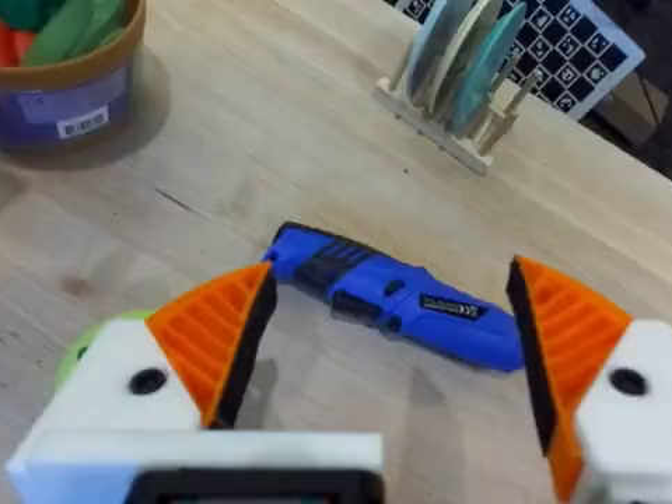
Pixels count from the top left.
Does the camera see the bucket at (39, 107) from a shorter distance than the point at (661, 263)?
yes

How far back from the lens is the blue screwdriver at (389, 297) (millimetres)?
347 millimetres

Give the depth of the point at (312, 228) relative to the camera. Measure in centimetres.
36.1 centimetres

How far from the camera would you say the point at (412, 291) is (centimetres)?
34.9 centimetres

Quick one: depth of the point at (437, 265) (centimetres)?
41.4 centimetres

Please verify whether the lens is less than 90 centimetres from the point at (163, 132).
yes

